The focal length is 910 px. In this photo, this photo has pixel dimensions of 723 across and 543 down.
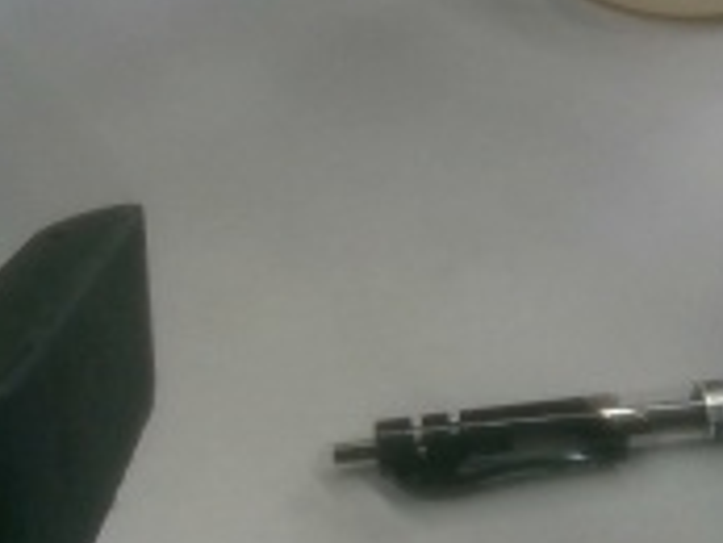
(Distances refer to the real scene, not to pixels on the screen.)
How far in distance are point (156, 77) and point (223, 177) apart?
52 millimetres

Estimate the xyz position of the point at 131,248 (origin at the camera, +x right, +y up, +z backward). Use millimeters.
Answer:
(-24, 2, -94)

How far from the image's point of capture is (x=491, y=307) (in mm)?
215

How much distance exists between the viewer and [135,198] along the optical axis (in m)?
0.249

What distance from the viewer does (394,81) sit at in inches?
10.53

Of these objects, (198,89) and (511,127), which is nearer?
(511,127)

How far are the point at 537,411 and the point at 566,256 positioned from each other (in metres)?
0.050

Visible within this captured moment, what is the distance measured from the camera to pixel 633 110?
0.250m

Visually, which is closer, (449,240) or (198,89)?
(449,240)

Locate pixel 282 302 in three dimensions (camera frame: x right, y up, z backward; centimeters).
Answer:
(-1.9, -0.7, -22.2)

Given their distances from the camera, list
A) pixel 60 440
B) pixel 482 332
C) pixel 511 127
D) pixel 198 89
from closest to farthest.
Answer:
pixel 60 440
pixel 482 332
pixel 511 127
pixel 198 89

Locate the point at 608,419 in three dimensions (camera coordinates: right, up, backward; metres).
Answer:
(0.049, -0.029, -0.184)

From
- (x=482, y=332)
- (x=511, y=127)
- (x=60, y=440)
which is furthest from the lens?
(x=511, y=127)

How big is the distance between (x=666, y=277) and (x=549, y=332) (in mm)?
32

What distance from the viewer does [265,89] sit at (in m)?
0.271

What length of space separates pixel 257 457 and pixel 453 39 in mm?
145

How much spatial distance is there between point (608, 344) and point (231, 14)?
16.8 cm

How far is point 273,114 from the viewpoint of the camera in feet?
0.864

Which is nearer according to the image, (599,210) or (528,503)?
(528,503)

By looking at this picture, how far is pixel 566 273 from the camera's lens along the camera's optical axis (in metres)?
0.219

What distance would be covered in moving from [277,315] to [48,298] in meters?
0.140

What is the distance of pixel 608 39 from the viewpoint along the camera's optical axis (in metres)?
0.269

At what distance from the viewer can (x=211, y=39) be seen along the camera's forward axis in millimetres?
289
